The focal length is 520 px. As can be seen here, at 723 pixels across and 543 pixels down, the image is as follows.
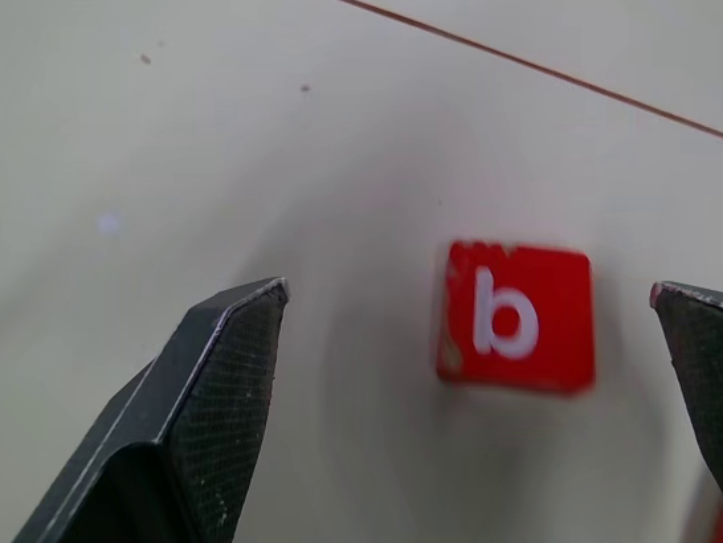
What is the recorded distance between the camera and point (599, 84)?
0.456ft

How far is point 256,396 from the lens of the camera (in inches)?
3.24

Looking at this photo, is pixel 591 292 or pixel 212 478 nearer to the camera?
pixel 212 478

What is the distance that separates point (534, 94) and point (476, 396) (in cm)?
8.2

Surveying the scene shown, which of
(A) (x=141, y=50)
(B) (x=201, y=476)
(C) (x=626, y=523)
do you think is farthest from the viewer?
(A) (x=141, y=50)

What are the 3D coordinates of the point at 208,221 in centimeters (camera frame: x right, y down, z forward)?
(-3.5, -1.1, 11.9)

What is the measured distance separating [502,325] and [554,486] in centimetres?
3.1

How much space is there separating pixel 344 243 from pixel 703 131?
0.101m

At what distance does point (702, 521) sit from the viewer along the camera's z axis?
3.62 inches

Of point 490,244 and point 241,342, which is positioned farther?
point 490,244

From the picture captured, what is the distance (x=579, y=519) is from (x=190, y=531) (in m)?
0.068

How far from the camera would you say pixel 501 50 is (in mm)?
143

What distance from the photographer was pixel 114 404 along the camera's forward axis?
2.51 inches

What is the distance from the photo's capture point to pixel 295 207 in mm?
121

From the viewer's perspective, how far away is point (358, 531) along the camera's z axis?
9.0cm

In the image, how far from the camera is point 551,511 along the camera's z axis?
94 millimetres

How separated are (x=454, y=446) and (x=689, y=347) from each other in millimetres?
45

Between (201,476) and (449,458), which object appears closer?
(201,476)

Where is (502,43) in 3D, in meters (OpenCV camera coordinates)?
(0.040, -0.064, 0.144)

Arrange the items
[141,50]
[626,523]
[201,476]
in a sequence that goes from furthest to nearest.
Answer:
[141,50], [626,523], [201,476]

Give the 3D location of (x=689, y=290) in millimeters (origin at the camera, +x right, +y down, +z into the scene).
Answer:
(55, 3, 85)

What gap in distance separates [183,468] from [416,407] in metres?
0.051

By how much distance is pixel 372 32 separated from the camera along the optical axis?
5.71 inches
